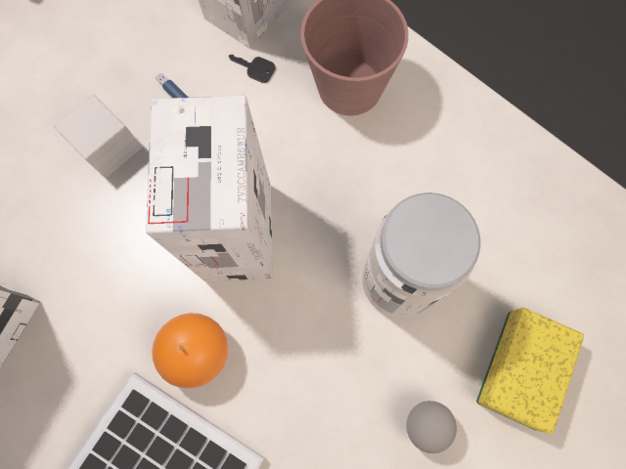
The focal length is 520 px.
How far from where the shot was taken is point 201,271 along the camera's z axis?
429 millimetres

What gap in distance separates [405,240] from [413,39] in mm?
297

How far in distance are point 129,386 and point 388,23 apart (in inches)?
15.08

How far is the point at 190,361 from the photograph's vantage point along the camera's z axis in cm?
40.4

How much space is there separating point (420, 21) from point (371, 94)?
3.407 ft

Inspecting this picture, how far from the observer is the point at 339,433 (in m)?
0.438

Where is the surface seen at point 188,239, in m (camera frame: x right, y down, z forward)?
(-0.079, 0.003, 0.336)

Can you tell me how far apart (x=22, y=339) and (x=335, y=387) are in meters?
0.274

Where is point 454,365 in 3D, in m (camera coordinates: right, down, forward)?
(0.123, 0.114, 0.450)

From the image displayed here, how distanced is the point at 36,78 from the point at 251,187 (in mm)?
323

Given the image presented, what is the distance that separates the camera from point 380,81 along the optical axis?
17.56 inches

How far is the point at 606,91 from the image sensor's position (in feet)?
4.312

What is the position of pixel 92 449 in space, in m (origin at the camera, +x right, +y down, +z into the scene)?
(-0.175, 0.171, 0.423)

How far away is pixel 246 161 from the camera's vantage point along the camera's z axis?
330mm

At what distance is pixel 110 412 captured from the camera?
43.3 cm

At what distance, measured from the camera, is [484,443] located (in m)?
0.433

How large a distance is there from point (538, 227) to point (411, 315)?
0.154 m

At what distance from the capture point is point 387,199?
492mm
